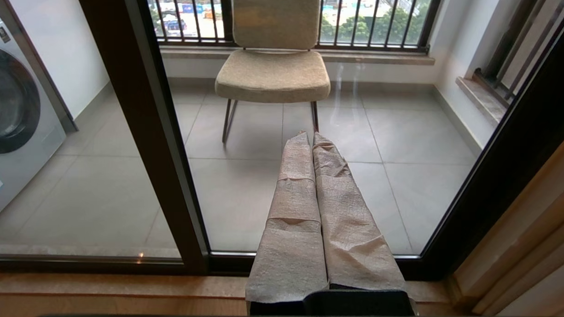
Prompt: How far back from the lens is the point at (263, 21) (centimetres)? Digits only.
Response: 162.9

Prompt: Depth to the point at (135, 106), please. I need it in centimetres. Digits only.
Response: 65.8

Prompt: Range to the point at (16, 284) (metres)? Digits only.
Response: 1.082

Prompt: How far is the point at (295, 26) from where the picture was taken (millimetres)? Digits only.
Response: 1639

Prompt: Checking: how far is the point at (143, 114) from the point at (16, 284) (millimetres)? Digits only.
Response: 948

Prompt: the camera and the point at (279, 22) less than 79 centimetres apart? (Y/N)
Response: N

